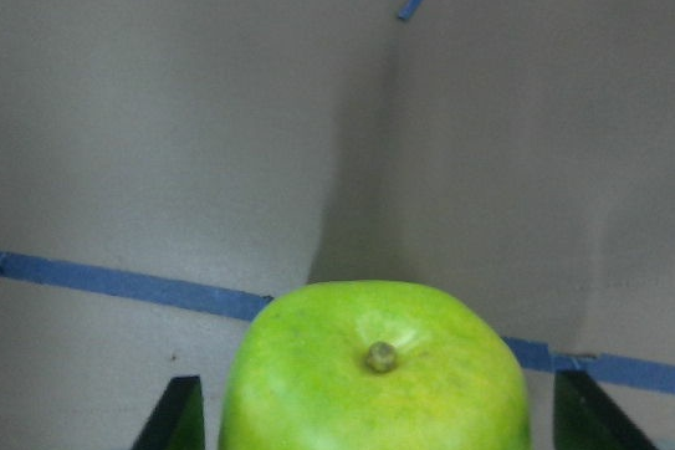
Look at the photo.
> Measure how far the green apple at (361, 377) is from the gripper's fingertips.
About 0.032 metres
